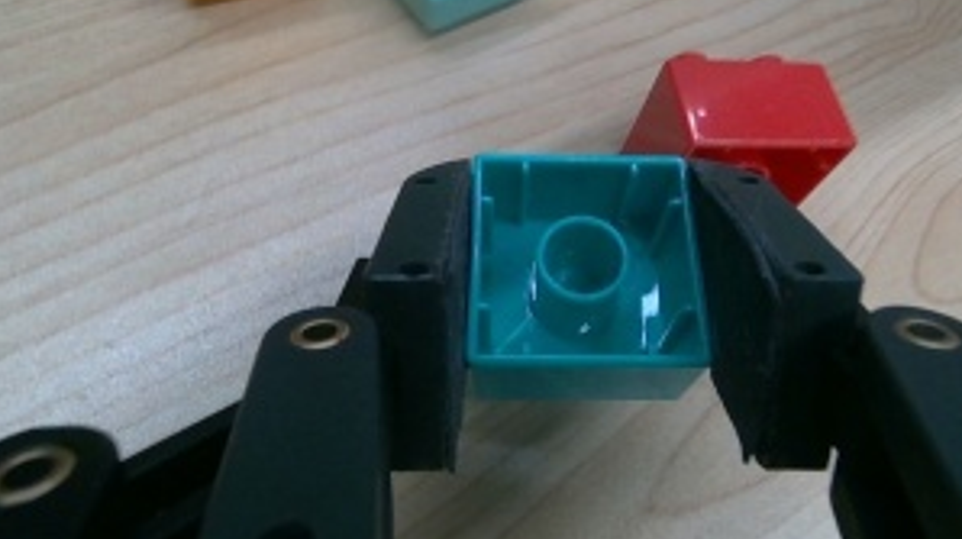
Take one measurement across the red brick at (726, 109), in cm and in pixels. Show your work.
Real size ≈ 3.7 cm
Edge pixels: (649, 87), (854, 147)
Size in pixels = √((854 - 649)² + (147 - 87)²) = 214 px
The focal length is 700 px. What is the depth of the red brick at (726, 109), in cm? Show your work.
Depth = focal length · real size / size in pixels = 700 · 3.7 / 214 = 12.1 cm
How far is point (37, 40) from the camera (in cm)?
14.2
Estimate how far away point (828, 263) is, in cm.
7.4
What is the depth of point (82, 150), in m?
0.131
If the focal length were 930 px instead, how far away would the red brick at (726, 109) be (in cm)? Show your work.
Depth = focal length · real size / size in pixels = 930 · 3.7 / 214 = 16.1 cm
